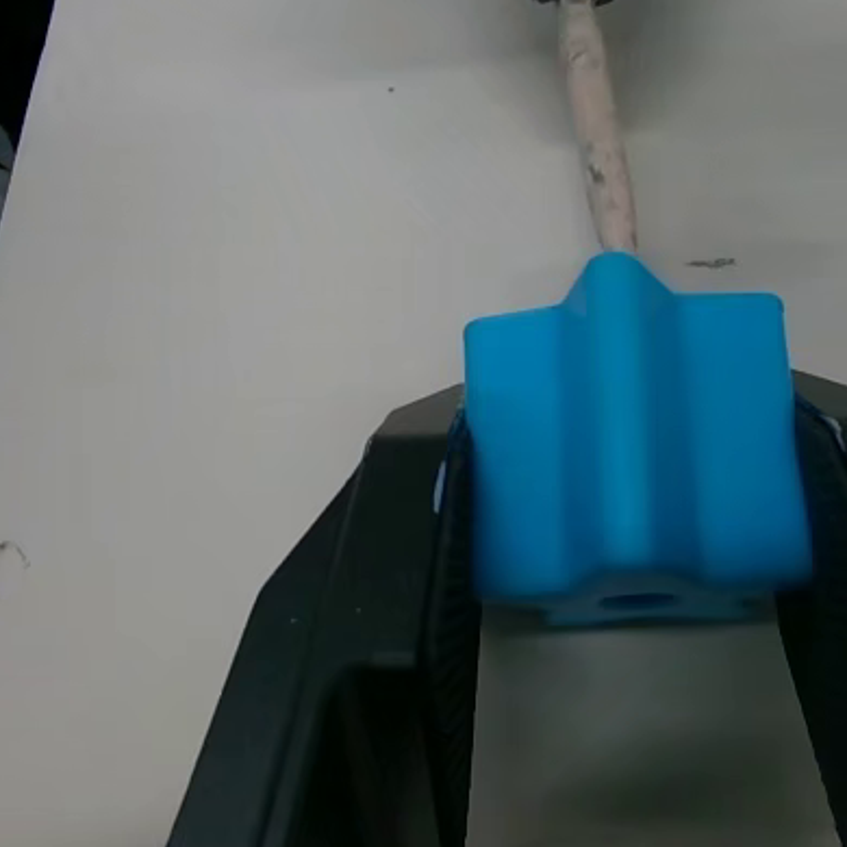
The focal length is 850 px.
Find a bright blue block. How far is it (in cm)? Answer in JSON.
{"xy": [628, 407], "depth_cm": 7.2}
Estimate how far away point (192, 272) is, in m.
0.117
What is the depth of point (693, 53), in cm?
12.5
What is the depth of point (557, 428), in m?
0.078
